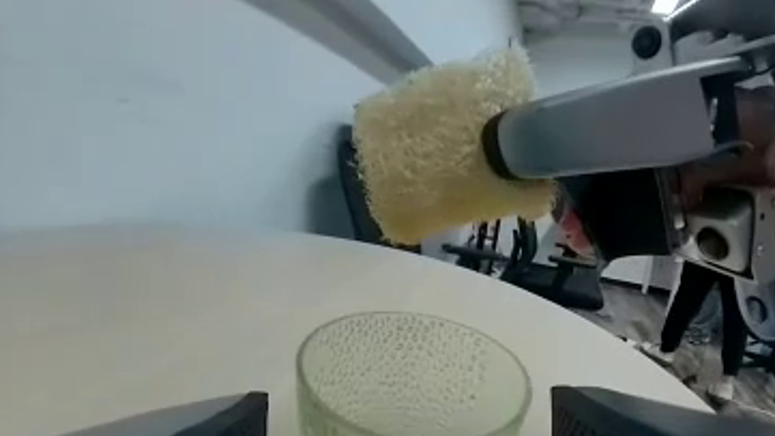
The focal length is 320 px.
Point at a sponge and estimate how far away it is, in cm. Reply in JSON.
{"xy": [428, 175], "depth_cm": 11.6}
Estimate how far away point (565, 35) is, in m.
3.303
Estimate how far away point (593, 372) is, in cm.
28.1
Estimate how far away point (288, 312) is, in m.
0.323
